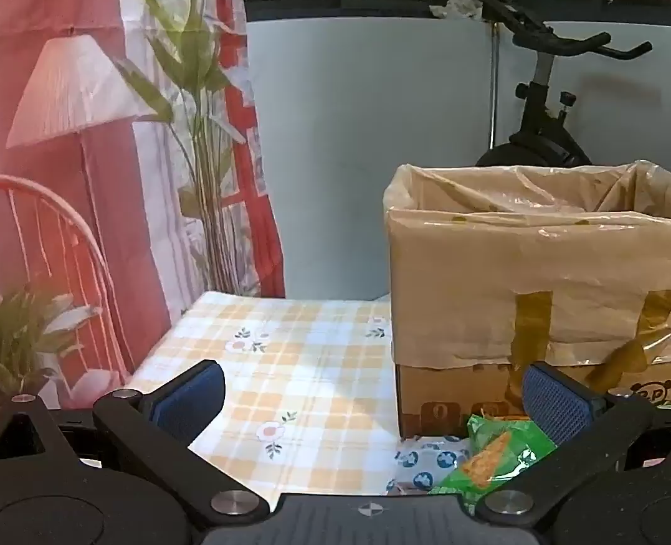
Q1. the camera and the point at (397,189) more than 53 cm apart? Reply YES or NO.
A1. NO

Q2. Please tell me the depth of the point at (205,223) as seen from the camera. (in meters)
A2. ~0.788 m

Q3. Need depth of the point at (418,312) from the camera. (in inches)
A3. ~14.0 in

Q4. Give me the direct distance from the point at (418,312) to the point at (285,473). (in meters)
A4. ~0.195 m

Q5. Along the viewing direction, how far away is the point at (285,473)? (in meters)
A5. ~0.400 m

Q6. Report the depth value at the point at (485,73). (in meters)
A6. ~1.636 m

